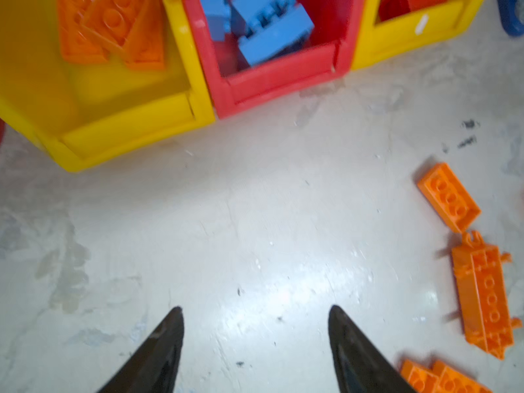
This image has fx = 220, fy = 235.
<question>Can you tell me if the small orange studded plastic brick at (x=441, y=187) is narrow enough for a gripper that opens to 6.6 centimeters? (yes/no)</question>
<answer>Yes.</answer>
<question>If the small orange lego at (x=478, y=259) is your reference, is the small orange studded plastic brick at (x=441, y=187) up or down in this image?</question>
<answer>Up.</answer>
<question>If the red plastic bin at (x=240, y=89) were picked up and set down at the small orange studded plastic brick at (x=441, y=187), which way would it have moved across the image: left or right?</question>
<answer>Right.</answer>
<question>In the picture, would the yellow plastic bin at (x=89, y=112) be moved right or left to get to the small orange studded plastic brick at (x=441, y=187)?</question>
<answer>Right.</answer>
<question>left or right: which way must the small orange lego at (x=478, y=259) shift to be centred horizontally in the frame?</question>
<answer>Left.</answer>
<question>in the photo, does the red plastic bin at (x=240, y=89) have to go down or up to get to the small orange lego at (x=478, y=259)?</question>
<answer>Down.</answer>
